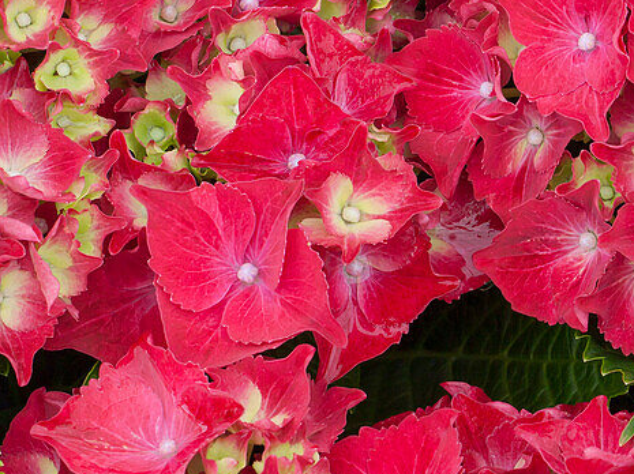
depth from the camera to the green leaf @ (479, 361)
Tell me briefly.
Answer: Looks like 494mm.
